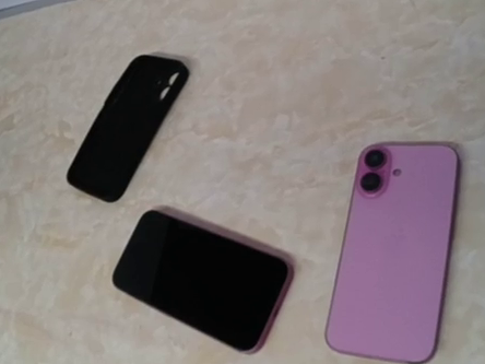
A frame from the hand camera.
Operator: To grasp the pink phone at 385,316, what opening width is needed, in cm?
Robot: About 7.0cm
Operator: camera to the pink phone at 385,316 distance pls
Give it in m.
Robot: About 0.331m
